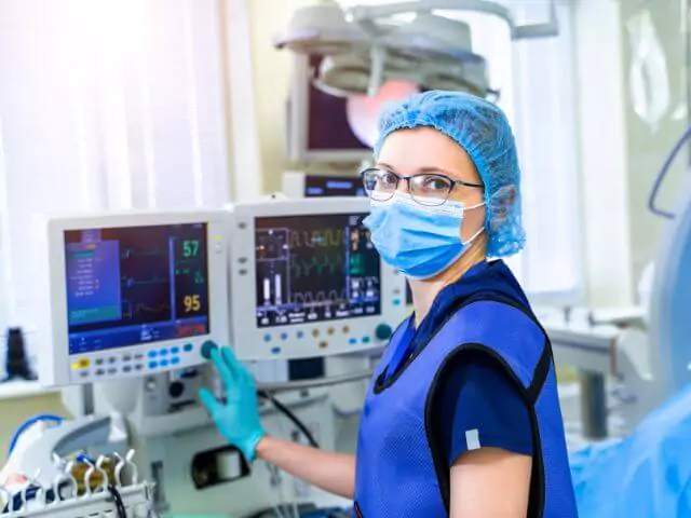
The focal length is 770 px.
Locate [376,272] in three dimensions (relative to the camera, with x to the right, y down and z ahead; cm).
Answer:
(7, 3, 173)

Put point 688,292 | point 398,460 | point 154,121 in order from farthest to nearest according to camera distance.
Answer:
point 154,121, point 688,292, point 398,460

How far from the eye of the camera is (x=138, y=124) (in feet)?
7.39

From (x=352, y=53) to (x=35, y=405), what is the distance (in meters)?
1.29

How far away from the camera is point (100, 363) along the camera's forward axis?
4.53 ft

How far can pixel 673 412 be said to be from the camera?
1522mm

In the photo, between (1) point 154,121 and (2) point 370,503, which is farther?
(1) point 154,121

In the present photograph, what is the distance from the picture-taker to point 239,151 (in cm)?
242

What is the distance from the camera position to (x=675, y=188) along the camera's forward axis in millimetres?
3227

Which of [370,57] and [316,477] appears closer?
[316,477]

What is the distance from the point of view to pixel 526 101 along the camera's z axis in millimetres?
3178

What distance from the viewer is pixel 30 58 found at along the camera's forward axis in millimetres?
2154

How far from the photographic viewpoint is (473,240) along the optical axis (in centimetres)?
116

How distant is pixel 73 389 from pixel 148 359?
338 millimetres

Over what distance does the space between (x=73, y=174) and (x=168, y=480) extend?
104 cm

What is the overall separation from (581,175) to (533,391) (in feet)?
8.10

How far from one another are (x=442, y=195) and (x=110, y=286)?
65 cm

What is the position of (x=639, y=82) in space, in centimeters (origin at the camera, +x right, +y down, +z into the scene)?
(121, -73, 315)

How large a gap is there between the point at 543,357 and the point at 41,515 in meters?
0.76

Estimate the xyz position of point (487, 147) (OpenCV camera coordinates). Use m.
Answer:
(0.21, -0.16, 1.12)

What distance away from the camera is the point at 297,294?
163cm

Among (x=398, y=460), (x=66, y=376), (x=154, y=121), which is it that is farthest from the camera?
(x=154, y=121)

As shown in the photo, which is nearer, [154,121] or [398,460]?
[398,460]
